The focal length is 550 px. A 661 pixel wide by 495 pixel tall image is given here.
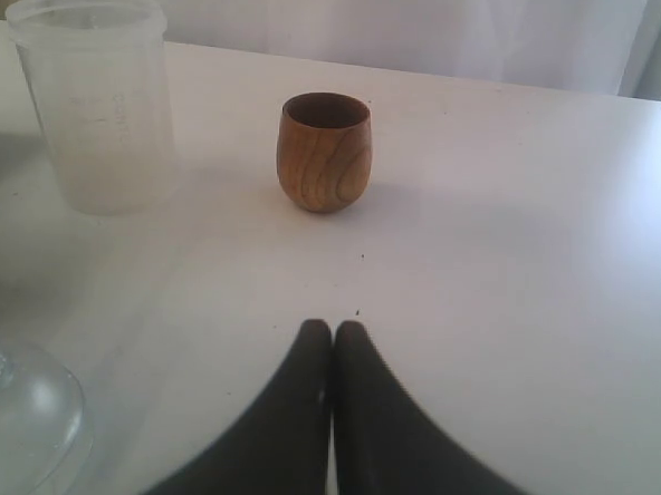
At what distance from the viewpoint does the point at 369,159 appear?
428 mm

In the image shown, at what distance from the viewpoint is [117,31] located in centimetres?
34.6

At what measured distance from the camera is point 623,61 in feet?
2.269

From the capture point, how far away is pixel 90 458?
26.9 cm

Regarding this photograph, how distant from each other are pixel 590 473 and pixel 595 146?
0.387 metres

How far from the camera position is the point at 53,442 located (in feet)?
0.851

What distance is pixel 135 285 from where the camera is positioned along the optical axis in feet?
1.201

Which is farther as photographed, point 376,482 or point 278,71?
point 278,71

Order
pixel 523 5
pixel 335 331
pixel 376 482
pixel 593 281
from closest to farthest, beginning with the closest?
pixel 376 482
pixel 335 331
pixel 593 281
pixel 523 5

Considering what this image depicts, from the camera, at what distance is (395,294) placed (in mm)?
371

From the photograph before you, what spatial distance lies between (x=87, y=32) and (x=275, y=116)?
26.9 cm

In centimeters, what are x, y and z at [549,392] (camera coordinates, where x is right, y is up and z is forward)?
(12.2, -8.1, 31.3)

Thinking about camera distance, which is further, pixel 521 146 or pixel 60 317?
pixel 521 146

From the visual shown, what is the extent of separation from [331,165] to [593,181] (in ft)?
0.863

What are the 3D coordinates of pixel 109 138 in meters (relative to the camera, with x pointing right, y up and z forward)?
(-0.155, 0.077, 0.387)

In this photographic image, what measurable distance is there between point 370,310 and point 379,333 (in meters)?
0.020

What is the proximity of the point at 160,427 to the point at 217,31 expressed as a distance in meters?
0.613

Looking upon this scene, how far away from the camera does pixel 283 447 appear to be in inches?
2.84

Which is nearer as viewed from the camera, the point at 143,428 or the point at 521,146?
the point at 143,428

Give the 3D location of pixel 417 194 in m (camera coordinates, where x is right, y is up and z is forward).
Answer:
(0.075, 0.046, 0.475)

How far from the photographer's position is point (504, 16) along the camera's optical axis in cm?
67.9

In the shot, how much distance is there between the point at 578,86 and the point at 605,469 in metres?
0.577

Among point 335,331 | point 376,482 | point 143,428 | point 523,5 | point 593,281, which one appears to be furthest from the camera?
point 523,5
